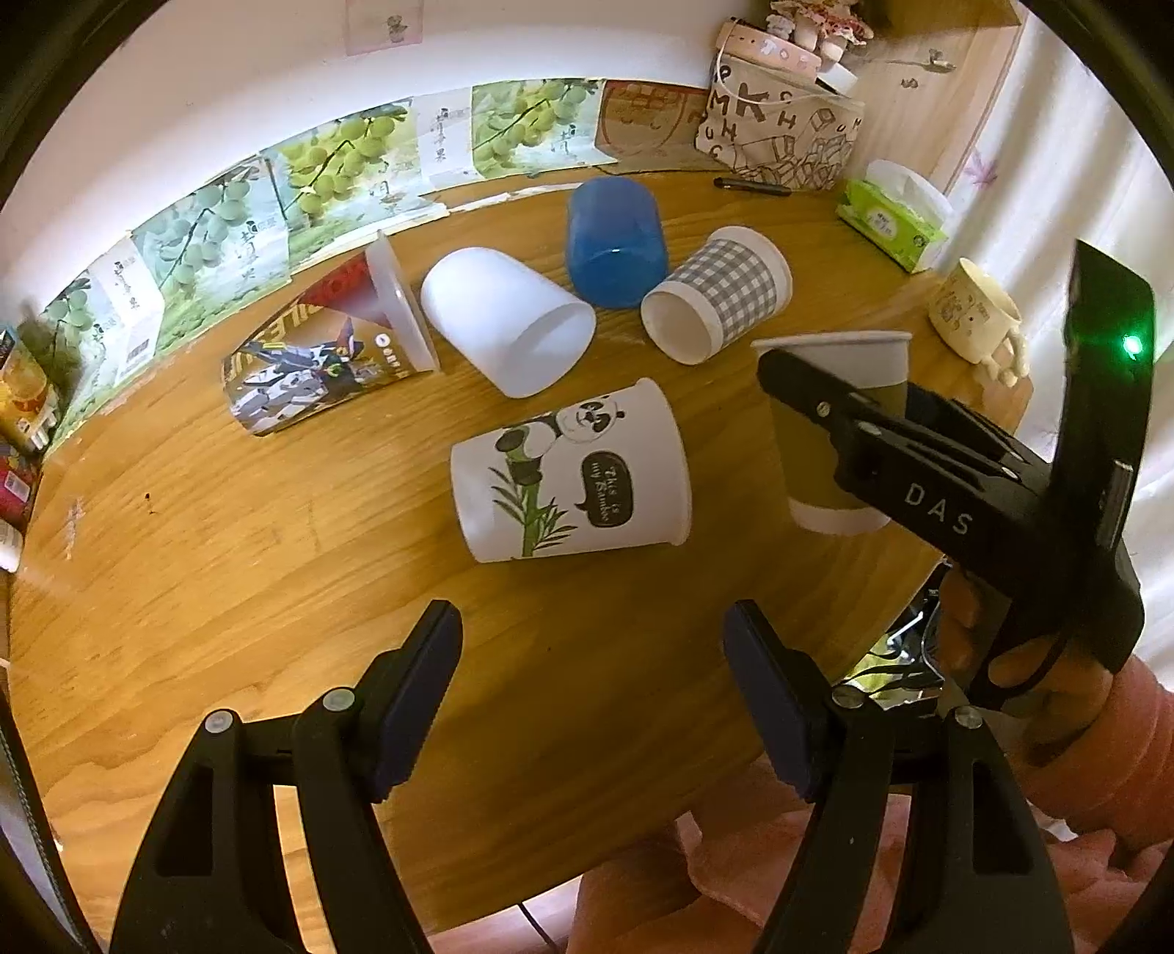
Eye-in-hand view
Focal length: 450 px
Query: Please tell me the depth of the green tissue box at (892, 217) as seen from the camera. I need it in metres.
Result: 0.372 metres, roughly.
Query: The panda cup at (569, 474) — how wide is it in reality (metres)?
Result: My estimate is 0.057 metres.
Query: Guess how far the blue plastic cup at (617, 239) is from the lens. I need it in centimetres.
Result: Close to 24.8 centimetres.
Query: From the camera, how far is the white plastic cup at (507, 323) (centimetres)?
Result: Roughly 20.5 centimetres from the viewpoint.
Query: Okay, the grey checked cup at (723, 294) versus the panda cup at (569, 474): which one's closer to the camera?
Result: The panda cup is nearer.
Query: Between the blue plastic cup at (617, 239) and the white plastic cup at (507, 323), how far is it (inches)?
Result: Roughly 4.1 inches.
